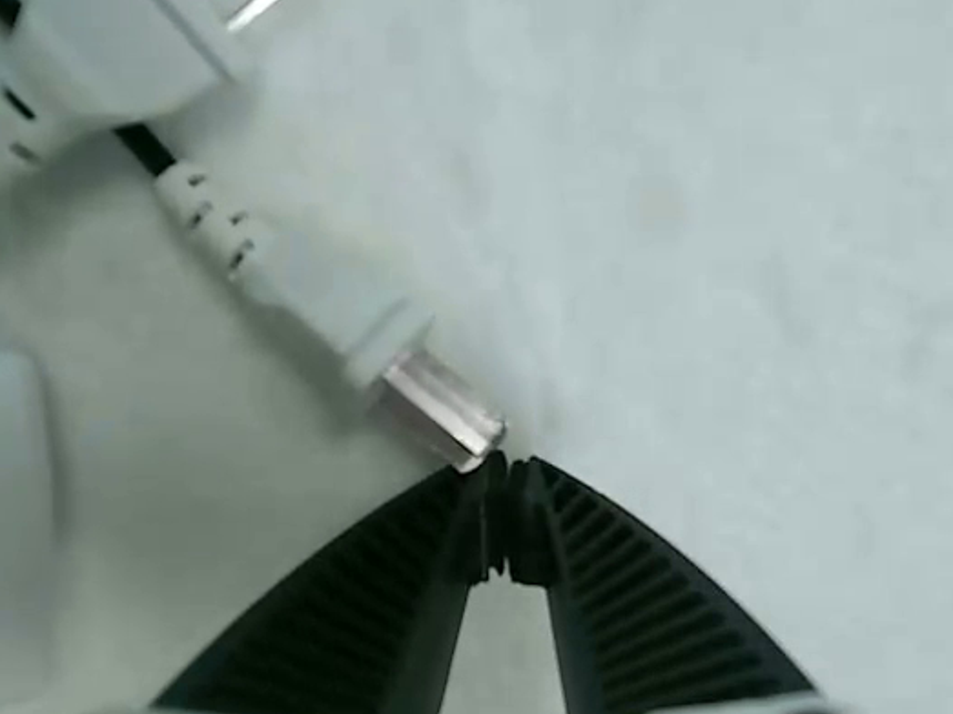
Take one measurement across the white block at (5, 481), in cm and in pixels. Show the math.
Real size ≈ 5.0 cm
Edge pixels: (5, 350), (5, 703)
Size in pixels = 703 - 350 = 353 px
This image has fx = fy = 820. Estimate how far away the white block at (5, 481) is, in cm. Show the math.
Distance = focal length · real size / size in pixels = 820 · 5.0 / 353 = 11.6 cm
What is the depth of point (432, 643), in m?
0.098
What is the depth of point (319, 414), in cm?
12.5
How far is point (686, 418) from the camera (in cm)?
12.7
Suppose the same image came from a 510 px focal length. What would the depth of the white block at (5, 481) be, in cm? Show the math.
Distance = focal length · real size / size in pixels = 510 · 5.0 / 353 = 7.2 cm
